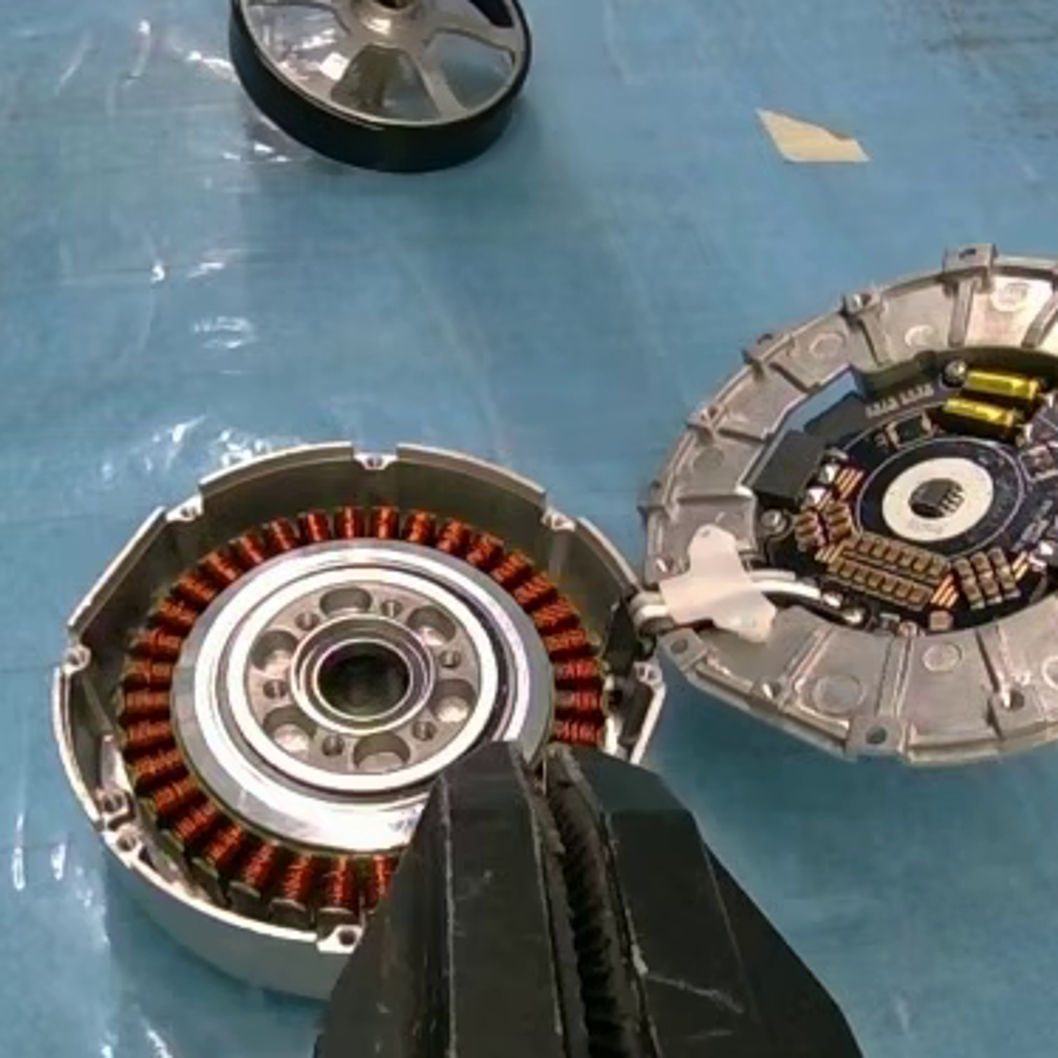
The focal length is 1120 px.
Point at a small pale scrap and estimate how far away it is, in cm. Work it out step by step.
Position in the image: (807, 142)
Edge pixels: (768, 132), (866, 160)
Apparent size = sqrt((866 - 768)^2 + (160 - 132)^2) = 102 px
True size ≈ 3.0 cm
Depth = focal length * true size / apparent size = 1120 * 3.0 / 102 = 32.9 cm
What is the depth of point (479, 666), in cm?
18.4
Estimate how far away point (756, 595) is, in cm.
17.8
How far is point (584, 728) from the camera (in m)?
0.181
